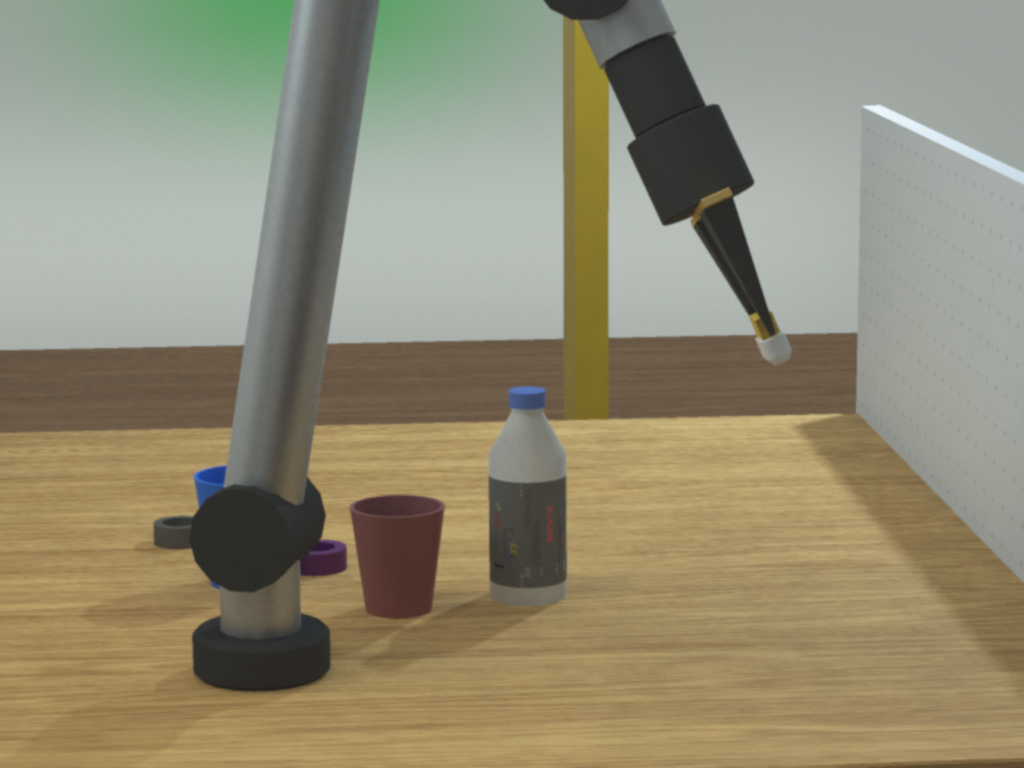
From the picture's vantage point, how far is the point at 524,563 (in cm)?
226.5

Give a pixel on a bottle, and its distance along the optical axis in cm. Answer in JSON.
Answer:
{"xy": [527, 506], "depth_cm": 225.6}

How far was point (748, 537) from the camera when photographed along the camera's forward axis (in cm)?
248.6

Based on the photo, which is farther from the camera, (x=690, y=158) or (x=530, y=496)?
(x=530, y=496)

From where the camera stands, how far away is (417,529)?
2.22 metres

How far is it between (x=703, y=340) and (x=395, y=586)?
479.6cm

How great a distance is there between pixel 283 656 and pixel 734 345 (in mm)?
4929

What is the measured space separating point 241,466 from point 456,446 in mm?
829

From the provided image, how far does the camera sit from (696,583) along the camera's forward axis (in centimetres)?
233.6

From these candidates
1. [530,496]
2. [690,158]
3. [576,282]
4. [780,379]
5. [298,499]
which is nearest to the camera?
[690,158]

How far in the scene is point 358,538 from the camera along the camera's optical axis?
87.95 inches

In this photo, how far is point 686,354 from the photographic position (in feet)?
22.31

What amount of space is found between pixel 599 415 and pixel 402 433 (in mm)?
826

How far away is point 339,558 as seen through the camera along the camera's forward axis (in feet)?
7.79

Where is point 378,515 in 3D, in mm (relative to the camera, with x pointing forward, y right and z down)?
(2278, -109, 108)

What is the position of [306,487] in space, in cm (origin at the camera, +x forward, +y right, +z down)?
(209.0, -15.4, 7.8)

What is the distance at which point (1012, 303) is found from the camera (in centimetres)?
234.9

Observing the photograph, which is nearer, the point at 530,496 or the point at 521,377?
the point at 530,496
